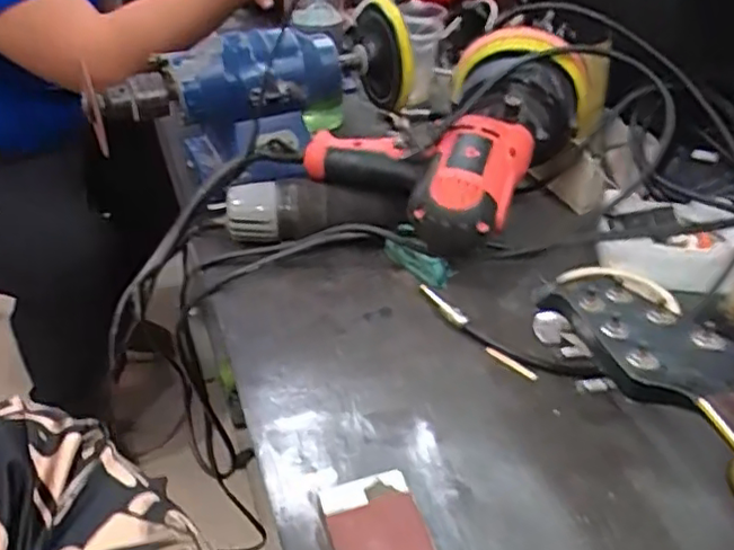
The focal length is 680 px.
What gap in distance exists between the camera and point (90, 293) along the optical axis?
100.7 cm

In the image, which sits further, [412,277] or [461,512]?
[412,277]

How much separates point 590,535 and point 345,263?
305 mm

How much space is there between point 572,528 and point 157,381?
4.321 ft

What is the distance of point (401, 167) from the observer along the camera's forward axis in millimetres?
585

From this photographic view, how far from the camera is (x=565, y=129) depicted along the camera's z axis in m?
0.615

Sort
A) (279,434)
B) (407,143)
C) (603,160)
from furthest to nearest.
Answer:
(603,160) > (407,143) > (279,434)

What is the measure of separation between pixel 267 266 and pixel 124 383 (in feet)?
3.598

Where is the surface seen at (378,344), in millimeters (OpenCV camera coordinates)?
(9, 53, 522)

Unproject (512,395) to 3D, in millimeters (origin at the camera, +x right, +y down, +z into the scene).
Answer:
(104, 85, 486)

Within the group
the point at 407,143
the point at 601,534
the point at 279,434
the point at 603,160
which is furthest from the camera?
the point at 603,160

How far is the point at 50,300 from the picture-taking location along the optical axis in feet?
3.389

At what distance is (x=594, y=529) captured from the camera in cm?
39.8

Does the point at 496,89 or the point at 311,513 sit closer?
the point at 311,513

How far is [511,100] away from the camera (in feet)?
1.924

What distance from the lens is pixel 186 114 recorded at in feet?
2.186

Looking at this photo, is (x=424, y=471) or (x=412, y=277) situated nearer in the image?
(x=424, y=471)

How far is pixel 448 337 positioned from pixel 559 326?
0.315ft

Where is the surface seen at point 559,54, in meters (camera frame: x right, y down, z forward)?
(0.172, -0.196, 0.607)

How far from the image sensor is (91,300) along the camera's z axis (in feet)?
3.335

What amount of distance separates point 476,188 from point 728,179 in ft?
0.975

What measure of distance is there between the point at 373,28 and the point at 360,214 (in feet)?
0.832

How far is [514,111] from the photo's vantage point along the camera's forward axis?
1.951ft
